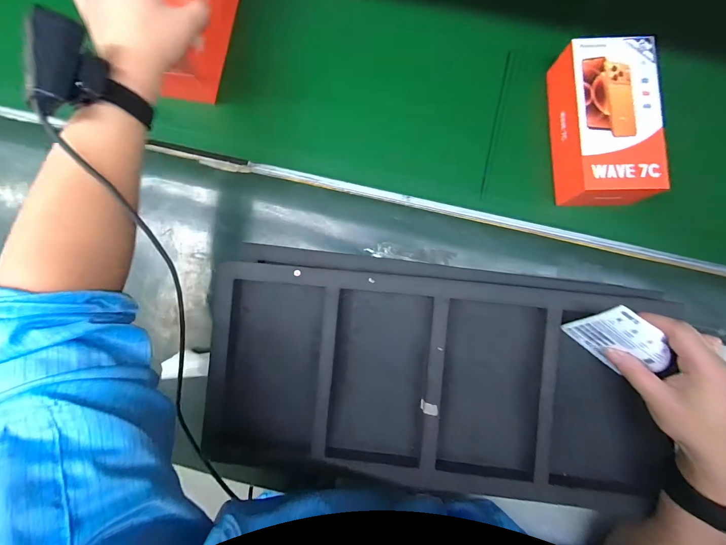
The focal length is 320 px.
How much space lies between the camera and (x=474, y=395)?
369mm

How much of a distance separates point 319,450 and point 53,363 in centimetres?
24.1

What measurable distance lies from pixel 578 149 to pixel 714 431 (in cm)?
29.4

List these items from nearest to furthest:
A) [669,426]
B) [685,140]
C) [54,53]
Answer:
[54,53], [669,426], [685,140]

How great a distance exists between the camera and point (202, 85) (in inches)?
16.36

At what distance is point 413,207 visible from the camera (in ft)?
1.35

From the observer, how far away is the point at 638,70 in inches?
14.77

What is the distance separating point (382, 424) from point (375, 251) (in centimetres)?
20.2

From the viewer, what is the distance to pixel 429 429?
13.31 inches

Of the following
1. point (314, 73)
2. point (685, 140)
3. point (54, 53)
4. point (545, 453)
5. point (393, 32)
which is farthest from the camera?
point (685, 140)

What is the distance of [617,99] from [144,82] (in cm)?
49.0

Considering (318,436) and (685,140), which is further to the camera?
(685,140)

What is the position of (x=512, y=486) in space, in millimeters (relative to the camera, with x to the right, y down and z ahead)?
(153, 219, 330)

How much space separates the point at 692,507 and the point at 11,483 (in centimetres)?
51.8

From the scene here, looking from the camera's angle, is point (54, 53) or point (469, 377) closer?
point (54, 53)

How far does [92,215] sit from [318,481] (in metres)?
0.37

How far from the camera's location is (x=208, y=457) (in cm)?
35.5

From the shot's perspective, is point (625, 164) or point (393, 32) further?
point (393, 32)

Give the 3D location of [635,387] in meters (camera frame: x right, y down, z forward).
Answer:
(0.260, 0.110, 0.308)

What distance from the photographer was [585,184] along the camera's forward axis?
14.16 inches

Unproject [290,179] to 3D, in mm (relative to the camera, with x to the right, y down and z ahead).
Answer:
(-94, -120, 417)

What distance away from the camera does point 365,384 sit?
1.210 feet

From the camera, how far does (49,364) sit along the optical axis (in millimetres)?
212
